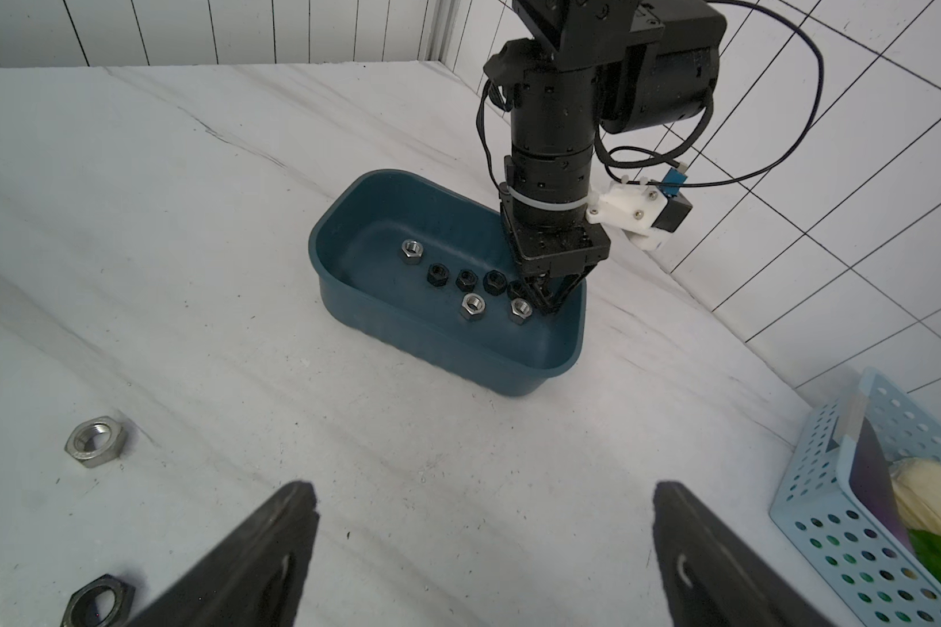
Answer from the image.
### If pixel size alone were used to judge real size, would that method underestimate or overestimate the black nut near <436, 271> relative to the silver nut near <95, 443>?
underestimate

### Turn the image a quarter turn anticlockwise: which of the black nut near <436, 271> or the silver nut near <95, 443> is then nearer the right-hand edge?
the silver nut

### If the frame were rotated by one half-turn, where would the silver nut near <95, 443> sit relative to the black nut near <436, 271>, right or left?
right

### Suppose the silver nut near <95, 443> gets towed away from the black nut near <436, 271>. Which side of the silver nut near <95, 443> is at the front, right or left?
left

